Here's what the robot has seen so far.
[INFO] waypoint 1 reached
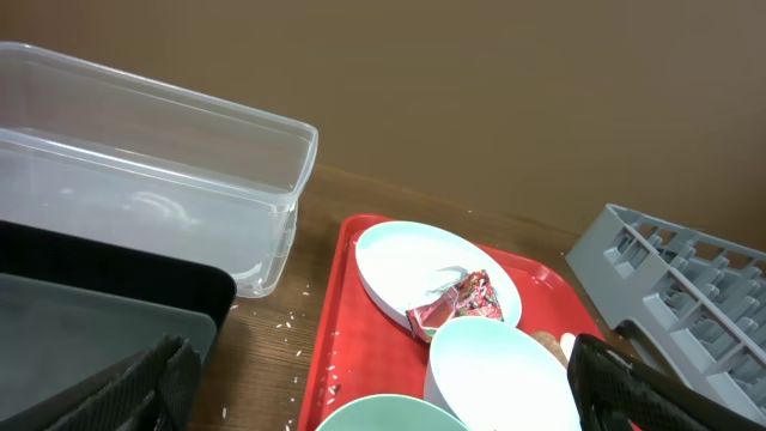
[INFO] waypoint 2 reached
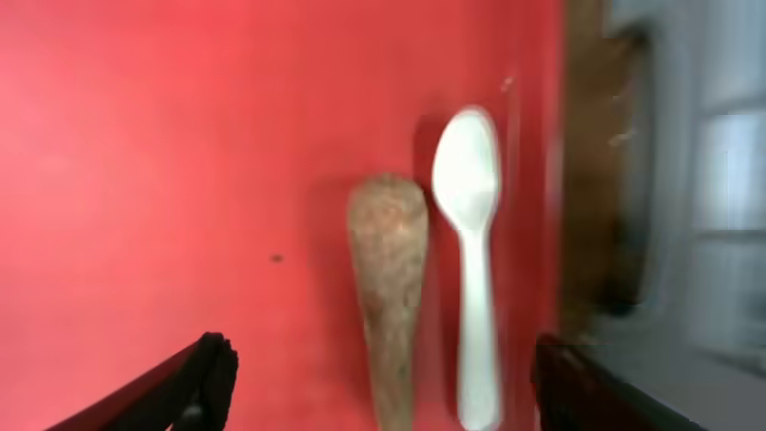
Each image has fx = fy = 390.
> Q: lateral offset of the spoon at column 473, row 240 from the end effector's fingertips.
1.7 inches to the right
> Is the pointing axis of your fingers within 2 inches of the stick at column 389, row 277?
yes
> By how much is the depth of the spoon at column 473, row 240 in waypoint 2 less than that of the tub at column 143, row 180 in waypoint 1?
3.4 inches
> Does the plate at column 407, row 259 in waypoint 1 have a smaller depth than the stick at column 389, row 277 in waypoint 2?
no
